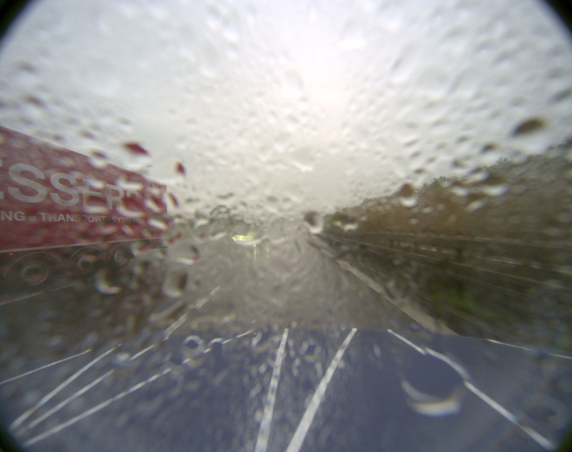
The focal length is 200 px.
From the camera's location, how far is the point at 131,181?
8364 mm

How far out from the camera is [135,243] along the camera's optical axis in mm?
8489

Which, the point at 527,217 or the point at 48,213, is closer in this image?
the point at 527,217

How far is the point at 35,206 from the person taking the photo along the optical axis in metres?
5.18

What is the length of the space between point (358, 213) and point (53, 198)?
11.9m

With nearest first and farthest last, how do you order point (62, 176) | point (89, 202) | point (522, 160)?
1. point (62, 176)
2. point (89, 202)
3. point (522, 160)

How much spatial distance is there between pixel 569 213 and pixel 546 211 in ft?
2.57

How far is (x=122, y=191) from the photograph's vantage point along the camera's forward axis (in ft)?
26.0

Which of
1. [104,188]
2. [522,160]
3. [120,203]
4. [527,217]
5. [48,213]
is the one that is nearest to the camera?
[527,217]

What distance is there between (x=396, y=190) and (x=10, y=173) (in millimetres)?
64242

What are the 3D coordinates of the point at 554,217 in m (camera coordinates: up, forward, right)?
(0.16, 3.13, 4.16)

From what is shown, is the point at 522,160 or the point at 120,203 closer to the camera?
the point at 120,203

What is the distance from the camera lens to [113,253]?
286 inches

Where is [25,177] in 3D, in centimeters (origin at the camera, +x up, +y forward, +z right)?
(125, 500, -652)

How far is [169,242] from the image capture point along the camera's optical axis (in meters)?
10.4

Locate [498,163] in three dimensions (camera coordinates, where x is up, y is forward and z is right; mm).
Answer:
(9771, 30311, 31854)

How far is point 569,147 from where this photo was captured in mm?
22857

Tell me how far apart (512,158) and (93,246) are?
164ft

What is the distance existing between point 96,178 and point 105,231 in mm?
1846

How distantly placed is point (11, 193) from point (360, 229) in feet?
40.8

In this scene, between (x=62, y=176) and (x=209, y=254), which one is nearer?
(x=62, y=176)

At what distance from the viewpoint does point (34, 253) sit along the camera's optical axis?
5.12 m

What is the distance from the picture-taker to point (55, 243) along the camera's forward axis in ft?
18.5
